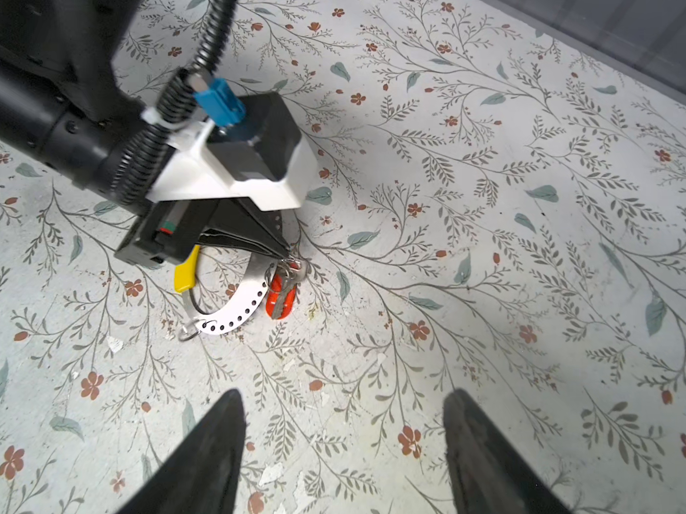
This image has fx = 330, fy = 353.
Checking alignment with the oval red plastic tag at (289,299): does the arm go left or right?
Left

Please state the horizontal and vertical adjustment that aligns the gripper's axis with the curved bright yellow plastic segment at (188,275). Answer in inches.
5.3 in to the left; 3.2 in down

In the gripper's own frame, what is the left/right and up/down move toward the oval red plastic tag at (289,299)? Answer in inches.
1.9 in to the left; 3.9 in down

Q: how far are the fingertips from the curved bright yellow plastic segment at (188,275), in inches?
Approximately 9.3 in

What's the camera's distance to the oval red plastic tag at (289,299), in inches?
Approximately 11.3 in

